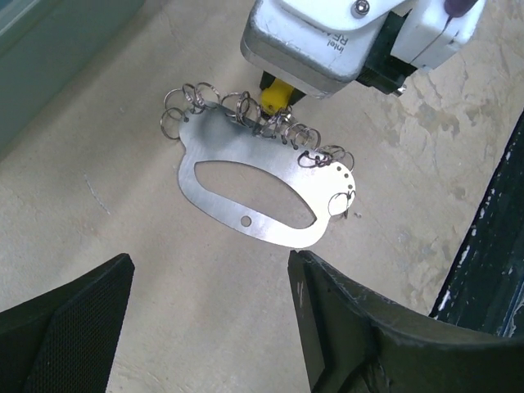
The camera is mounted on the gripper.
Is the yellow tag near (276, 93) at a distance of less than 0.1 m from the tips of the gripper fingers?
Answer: no
